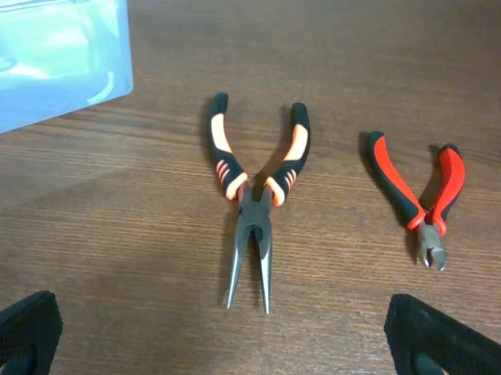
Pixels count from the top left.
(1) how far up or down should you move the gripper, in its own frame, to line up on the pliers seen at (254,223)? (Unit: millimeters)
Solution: down 36
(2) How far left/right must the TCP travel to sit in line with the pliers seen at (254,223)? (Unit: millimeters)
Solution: right 19
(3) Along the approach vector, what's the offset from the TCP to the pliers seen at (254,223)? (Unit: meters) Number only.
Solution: 0.107
